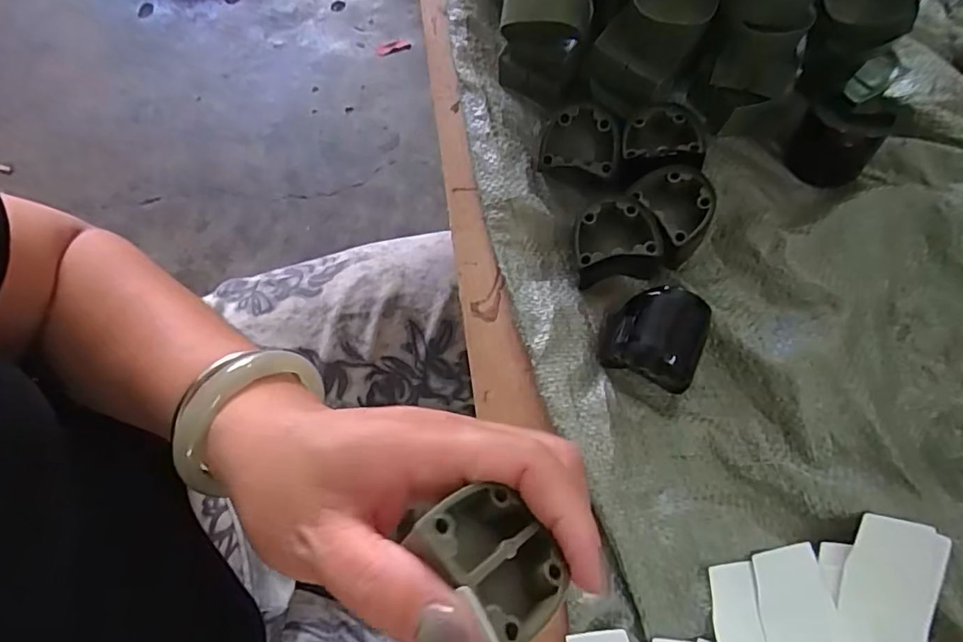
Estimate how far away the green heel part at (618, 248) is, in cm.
30.1
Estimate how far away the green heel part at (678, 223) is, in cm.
30.6
